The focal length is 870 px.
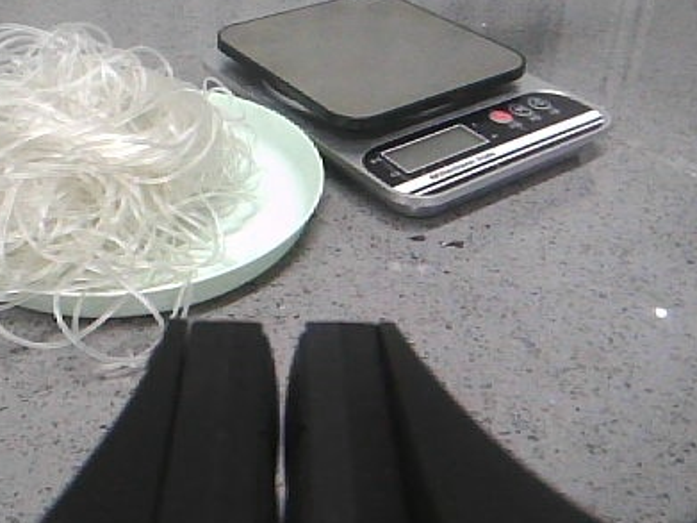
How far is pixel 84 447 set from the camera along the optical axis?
301 millimetres

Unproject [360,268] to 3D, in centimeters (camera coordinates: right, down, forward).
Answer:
(0.5, 0.3, 38.6)

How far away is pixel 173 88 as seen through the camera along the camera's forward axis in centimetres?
37.9

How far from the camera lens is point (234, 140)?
415mm

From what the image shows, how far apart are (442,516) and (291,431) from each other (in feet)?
0.097

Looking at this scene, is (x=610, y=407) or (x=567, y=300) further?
(x=567, y=300)

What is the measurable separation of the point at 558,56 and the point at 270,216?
0.276 metres

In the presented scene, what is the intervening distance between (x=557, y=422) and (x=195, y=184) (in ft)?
0.564

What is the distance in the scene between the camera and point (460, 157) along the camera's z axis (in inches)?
16.72

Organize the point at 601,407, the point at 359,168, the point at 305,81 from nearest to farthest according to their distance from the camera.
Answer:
the point at 601,407 < the point at 359,168 < the point at 305,81

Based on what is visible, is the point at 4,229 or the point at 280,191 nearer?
the point at 4,229

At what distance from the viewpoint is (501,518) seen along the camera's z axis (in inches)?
2.97

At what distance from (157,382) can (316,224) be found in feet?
1.035

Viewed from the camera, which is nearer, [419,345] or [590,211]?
[419,345]

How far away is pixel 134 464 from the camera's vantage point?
83 millimetres

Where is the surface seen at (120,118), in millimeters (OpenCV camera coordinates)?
(-94, -59, 353)

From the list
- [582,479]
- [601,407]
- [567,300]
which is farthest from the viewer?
[567,300]

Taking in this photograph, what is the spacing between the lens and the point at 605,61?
0.578m

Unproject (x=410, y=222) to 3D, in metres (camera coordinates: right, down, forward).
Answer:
(0.029, -0.019, 0.416)

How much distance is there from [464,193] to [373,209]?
0.044m

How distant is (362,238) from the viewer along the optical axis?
40.4 cm

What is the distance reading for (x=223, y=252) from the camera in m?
0.380

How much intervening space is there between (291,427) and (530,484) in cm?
3.1
